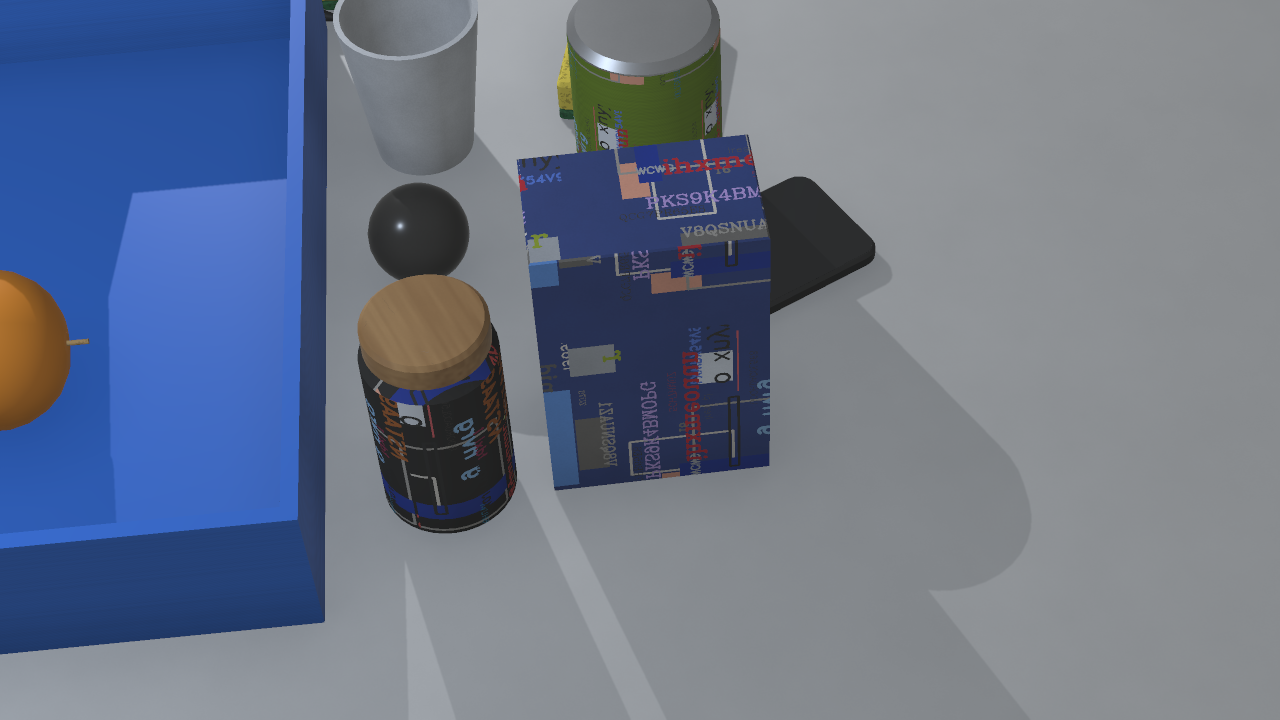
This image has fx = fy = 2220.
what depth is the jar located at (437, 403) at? The jar located at (437, 403) sits 37 inches from the camera.
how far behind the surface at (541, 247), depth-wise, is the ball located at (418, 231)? The depth of the ball located at (418, 231) exceeds that of the surface at (541, 247) by 6 inches.
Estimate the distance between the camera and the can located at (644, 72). The distance from the camera to the can located at (644, 72) comes out to 41 inches.
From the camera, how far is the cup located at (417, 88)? Looking through the camera, the cup located at (417, 88) is about 43 inches away.
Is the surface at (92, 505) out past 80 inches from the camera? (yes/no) No.
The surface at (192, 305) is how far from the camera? The distance between the lens and the surface at (192, 305) is 43 inches.
